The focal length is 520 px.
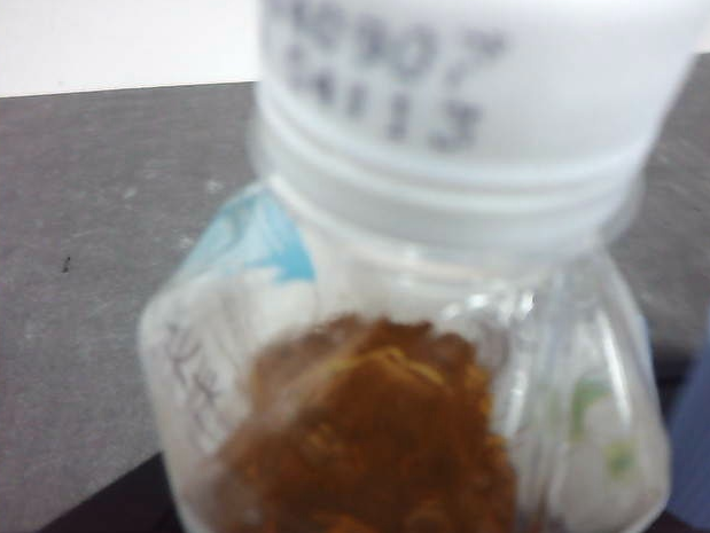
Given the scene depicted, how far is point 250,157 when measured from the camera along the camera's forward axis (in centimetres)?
47.2

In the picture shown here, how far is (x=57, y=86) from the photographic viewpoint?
21.51 inches

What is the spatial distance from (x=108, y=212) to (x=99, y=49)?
0.225 m

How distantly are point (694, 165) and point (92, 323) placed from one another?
0.495 meters

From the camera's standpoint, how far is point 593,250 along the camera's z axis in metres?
0.374

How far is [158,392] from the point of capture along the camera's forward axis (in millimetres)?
308

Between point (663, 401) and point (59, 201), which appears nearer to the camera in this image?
point (663, 401)

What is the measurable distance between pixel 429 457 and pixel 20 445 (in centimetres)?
23.6

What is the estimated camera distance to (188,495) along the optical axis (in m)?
0.078

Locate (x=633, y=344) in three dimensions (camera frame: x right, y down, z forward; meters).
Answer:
(0.163, 0.046, 0.305)

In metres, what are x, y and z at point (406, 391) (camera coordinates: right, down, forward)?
(0.014, 0.035, 0.145)

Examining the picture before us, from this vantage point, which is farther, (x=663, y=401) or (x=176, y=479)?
(x=663, y=401)

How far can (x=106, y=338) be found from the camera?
31.0 centimetres

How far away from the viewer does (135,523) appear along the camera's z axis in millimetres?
70

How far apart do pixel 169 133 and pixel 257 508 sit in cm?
47.0

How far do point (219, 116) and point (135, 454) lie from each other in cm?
37.0

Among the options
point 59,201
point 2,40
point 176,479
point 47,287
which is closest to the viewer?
point 176,479

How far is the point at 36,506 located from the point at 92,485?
24 millimetres

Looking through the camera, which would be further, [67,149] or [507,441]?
[67,149]

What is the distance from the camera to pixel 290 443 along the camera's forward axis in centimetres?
11.0

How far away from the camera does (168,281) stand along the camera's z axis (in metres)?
0.348

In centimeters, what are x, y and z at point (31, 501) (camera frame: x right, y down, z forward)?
(-14.6, 10.6, 23.8)

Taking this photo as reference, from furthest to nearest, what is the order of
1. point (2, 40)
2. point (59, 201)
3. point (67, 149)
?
point (2, 40) → point (67, 149) → point (59, 201)
